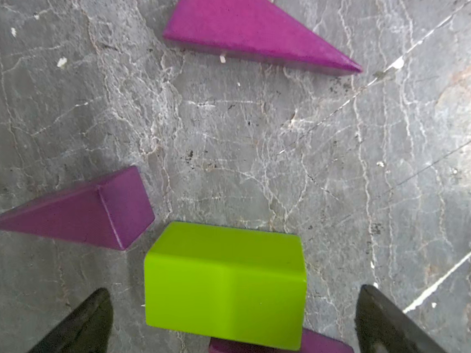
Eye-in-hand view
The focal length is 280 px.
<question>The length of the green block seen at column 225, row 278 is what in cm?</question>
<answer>5.9</answer>
